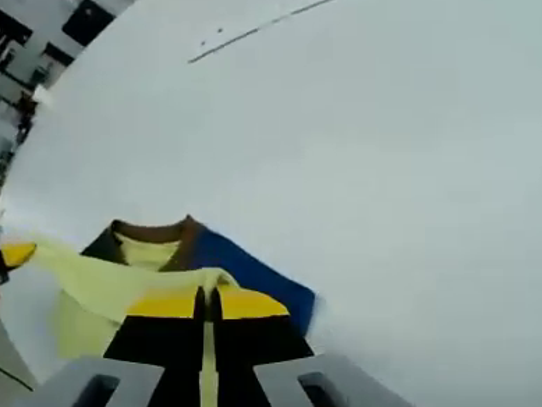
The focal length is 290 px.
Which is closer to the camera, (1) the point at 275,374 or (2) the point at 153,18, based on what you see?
(1) the point at 275,374

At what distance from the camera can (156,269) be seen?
10.82 inches

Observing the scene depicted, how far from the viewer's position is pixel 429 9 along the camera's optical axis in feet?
0.670

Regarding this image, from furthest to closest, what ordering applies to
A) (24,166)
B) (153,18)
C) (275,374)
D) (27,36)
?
(27,36), (24,166), (153,18), (275,374)

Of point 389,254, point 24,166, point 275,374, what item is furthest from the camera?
point 24,166

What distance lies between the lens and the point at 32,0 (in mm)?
1678

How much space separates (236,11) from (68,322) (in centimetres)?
52.6

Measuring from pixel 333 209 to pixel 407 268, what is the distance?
0.225ft

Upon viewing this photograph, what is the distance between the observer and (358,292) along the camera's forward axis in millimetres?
179

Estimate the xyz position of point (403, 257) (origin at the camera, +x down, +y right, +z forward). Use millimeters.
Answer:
(36, 84, 172)

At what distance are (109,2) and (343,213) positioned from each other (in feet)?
9.658

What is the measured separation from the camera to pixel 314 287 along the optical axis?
0.195 meters

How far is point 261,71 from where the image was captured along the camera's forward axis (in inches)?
11.82

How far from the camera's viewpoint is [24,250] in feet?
0.911

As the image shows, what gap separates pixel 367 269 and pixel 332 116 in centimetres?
12.5

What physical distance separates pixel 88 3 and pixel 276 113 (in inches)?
110.36

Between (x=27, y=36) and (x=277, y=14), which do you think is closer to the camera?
(x=277, y=14)

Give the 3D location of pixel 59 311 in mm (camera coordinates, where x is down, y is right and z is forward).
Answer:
(182, -306, 345)

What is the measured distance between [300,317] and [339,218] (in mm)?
72

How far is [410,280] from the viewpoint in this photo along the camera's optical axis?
6.46 inches

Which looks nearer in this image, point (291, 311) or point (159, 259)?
point (291, 311)

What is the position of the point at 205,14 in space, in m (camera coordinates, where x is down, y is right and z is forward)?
(-0.329, -0.103, 0.431)

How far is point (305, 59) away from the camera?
27.0cm
